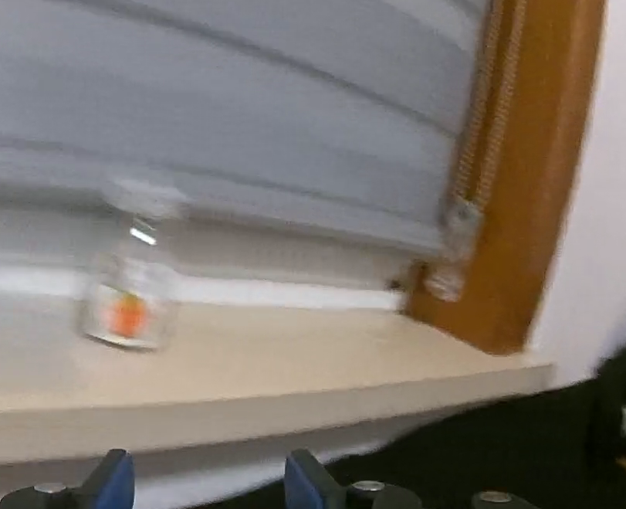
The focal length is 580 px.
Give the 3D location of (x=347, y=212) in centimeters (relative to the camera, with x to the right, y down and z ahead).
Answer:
(2.7, -3.3, 45.2)

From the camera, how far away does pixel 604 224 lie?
2.205 ft

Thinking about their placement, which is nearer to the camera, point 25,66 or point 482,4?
point 25,66

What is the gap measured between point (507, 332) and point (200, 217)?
318 millimetres

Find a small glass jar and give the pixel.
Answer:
[131, 297]

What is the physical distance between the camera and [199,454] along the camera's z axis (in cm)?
33.8

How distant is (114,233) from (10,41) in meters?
0.12

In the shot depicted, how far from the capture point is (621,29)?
23.48 inches

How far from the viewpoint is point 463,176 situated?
0.53m

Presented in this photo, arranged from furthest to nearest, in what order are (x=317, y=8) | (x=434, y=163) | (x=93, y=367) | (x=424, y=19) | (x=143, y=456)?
(x=434, y=163) → (x=424, y=19) → (x=317, y=8) → (x=143, y=456) → (x=93, y=367)

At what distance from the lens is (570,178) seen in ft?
1.71

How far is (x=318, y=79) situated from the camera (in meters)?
0.40

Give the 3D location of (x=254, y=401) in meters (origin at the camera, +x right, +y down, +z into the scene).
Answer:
(-0.030, 0.076, 0.295)

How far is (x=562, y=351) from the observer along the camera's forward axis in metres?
0.69

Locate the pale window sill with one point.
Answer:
[276, 398]

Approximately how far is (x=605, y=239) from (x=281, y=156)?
49.5 cm

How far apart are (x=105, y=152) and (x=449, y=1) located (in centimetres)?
33.2

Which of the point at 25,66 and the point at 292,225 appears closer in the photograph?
the point at 25,66

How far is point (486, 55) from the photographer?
0.51m
